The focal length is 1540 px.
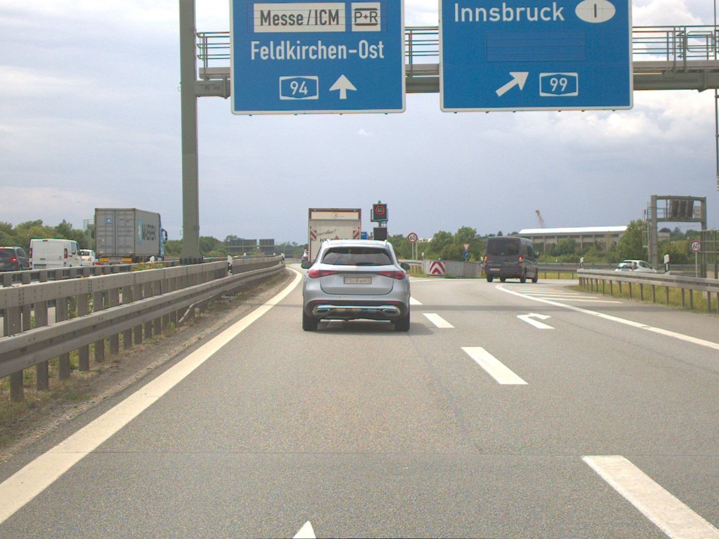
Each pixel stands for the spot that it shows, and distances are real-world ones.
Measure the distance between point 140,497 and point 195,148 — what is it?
33.6 meters

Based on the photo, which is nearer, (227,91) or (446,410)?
(446,410)

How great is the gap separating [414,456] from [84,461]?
2.31 metres

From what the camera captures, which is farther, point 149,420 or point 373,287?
point 373,287

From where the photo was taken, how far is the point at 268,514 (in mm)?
8574

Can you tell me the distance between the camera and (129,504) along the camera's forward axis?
885cm

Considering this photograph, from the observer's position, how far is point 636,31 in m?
42.2

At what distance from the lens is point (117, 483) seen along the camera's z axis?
959cm

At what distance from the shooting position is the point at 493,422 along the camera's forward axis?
1322 centimetres

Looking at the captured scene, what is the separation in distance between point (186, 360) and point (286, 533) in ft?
39.3

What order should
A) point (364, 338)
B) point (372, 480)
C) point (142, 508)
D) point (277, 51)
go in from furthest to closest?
point (277, 51) → point (364, 338) → point (372, 480) → point (142, 508)

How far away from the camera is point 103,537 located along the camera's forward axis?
7.89m

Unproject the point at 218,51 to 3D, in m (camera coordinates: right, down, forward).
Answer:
(-3.95, -6.05, 42.99)

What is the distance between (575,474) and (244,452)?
2.43m

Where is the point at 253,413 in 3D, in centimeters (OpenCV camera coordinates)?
(-95, 128, 1384)

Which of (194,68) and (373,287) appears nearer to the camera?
(373,287)

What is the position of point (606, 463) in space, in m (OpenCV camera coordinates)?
(1.72, 1.34, 10.71)

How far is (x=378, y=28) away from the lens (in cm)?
4205

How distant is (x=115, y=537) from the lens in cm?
789

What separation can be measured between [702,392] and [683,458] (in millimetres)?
5244

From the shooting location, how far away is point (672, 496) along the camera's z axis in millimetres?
9269

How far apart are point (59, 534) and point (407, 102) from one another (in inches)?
1361

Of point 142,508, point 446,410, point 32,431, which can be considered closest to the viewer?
point 142,508
